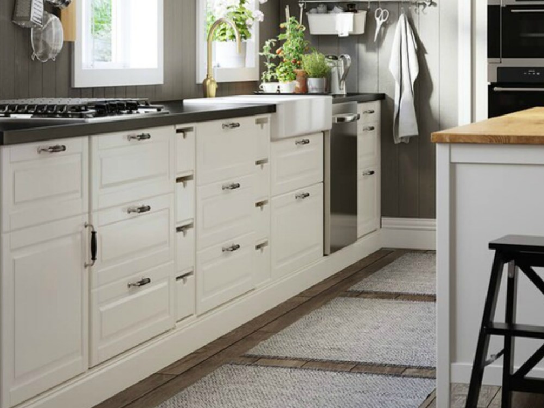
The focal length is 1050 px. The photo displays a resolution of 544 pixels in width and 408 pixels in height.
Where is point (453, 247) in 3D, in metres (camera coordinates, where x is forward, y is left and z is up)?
(3.37, -0.58, -0.14)

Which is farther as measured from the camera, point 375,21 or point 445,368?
point 375,21

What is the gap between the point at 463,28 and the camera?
639 cm

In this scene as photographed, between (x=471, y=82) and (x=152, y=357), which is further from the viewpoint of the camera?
(x=471, y=82)

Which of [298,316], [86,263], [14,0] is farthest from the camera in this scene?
[298,316]

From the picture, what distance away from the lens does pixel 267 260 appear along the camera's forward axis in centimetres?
486

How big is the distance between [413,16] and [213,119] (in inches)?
106

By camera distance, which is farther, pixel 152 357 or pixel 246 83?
pixel 246 83

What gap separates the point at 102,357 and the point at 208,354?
742 mm

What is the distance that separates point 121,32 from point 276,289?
4.67 feet

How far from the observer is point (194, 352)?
13.5 ft

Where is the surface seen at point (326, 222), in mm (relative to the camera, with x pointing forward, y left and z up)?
(5660, -295, -101)

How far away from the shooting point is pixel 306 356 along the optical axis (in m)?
4.07

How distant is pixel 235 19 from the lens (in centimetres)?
566

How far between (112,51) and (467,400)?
8.93 ft

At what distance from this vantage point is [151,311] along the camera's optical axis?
3.73 meters

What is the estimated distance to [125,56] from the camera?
5.01 meters

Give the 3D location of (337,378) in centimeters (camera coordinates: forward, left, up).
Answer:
(377, -24, -63)

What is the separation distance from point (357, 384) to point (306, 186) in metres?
1.82

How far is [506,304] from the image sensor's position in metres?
3.11

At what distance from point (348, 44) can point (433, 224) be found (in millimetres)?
1260

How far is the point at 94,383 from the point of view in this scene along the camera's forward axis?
3384 mm

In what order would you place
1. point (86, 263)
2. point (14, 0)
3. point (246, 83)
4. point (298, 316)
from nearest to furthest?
point (86, 263), point (14, 0), point (298, 316), point (246, 83)
